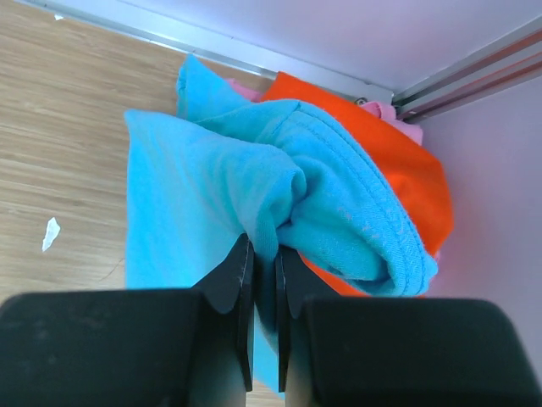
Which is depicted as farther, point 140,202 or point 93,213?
point 93,213

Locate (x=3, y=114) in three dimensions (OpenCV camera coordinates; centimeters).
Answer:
(-22.7, -7.5, 27.7)

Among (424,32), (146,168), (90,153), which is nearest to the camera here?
(146,168)

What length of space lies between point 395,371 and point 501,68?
32.5cm

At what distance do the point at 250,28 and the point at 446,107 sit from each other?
8.52 inches

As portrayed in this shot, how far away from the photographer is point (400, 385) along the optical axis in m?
0.030

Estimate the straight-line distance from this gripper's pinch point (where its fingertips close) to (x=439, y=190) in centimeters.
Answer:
19.7

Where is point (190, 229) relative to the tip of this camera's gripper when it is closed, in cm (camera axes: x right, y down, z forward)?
(-4.4, -0.3, 3.8)

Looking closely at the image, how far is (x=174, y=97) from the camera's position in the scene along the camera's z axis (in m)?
0.314

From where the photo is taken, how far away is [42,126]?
11.21 inches

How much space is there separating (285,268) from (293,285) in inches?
0.56

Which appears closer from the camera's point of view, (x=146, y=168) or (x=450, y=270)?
(x=146, y=168)

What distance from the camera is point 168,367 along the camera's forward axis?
0.034 meters

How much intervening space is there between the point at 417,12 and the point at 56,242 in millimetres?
352

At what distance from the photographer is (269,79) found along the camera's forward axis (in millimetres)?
341

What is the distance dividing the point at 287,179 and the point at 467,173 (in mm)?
255

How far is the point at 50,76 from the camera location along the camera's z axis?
0.287 metres

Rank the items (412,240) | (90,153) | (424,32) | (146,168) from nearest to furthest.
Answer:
(412,240) → (146,168) → (424,32) → (90,153)

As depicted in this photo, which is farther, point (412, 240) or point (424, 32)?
point (424, 32)

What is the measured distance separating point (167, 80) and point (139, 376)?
324mm

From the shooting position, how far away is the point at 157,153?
0.727 ft

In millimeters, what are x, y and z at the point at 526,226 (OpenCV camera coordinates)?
(186, 17, 240)

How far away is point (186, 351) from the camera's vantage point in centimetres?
3.7

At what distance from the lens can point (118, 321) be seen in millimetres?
33

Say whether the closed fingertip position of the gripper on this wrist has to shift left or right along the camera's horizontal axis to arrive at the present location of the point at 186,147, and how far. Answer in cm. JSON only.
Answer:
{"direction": "left", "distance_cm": 4.3}

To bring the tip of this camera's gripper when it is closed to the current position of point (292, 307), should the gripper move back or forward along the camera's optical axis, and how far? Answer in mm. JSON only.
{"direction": "back", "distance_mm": 80}

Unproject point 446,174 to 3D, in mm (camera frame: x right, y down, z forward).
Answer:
(173, -29, 327)
